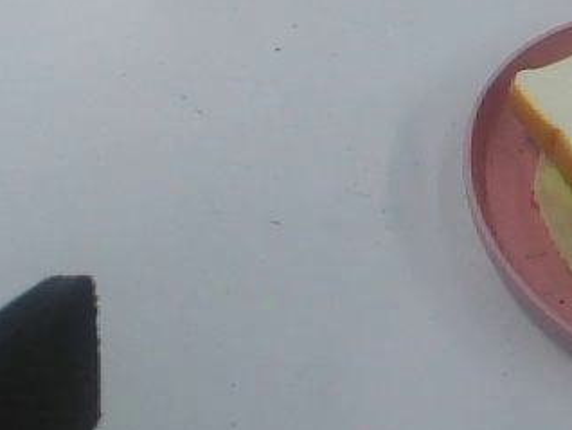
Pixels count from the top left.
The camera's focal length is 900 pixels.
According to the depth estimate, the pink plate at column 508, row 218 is 40 centimeters from the camera.
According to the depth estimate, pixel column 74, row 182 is 45 centimeters from the camera.
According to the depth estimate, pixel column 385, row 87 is 47 centimeters from the camera.
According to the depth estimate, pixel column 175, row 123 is 47 centimeters from the camera.
